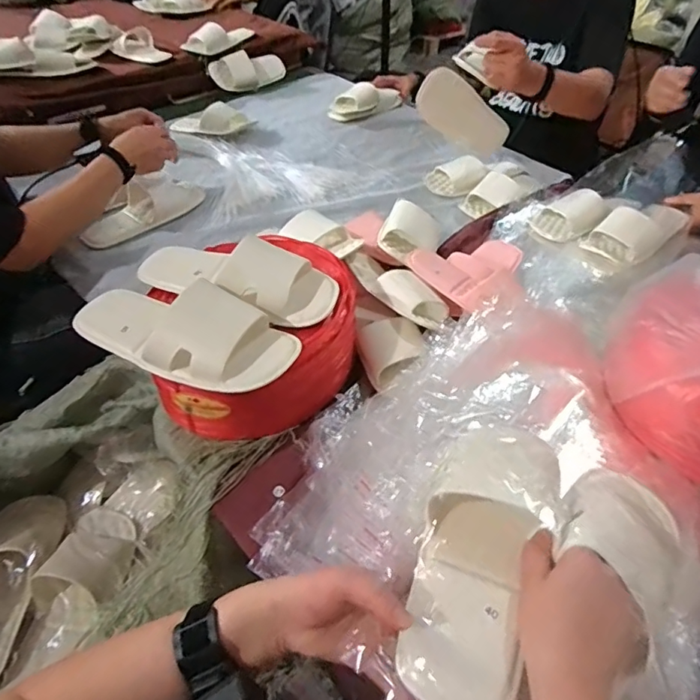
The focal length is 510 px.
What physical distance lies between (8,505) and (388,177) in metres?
0.983

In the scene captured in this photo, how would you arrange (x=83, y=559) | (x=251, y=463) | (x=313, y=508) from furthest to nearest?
(x=83, y=559)
(x=251, y=463)
(x=313, y=508)

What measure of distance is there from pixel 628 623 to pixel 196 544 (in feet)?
1.451

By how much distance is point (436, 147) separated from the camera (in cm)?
130.4

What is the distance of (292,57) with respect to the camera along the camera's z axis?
5.481 feet

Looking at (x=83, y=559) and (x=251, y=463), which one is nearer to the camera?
(x=251, y=463)

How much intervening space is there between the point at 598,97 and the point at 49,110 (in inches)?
54.24

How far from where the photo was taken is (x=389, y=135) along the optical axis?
4.519 feet

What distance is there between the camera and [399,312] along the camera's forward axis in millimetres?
740

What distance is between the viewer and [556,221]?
3.301 ft

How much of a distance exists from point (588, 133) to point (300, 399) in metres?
1.432

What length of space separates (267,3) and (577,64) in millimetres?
1210

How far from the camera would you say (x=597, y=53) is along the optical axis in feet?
4.284

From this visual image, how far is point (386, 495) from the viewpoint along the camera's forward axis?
1.646 ft

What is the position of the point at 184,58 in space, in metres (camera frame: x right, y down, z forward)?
(-0.478, -0.839, 1.478)

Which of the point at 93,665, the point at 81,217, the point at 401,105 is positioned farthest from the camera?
the point at 401,105

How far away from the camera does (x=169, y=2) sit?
1.827 meters

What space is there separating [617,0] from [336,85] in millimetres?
788

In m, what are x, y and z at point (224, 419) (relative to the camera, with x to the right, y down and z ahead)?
(-0.154, 0.086, 0.631)

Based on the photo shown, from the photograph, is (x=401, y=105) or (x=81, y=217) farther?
(x=401, y=105)

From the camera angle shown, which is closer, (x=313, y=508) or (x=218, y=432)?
(x=313, y=508)

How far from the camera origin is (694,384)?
52.7cm

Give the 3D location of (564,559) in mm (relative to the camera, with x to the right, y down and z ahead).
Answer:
(167, 163, 399)
